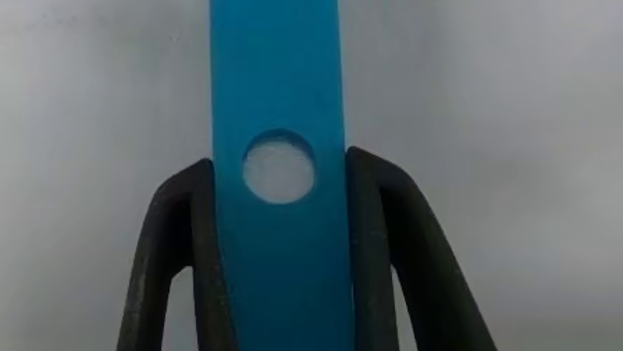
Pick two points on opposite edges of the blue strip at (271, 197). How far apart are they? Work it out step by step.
True size ≈ 1.8 cm
Opposite edges: (216, 200), (345, 193)
Size in pixels = √((345 - 216)² + (200 - 193)²) = 129 px
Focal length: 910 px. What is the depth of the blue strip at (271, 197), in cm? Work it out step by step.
Distance from the camera = focal length × true size / size in pixels = 910 × 1.8 / 129 = 12.7 cm
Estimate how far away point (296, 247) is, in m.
0.124
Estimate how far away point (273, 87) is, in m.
0.127
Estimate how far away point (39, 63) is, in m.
0.151
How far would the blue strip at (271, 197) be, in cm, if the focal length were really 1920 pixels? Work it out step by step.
Distance from the camera = focal length × true size / size in pixels = 1920 × 1.8 / 129 = 26.8 cm
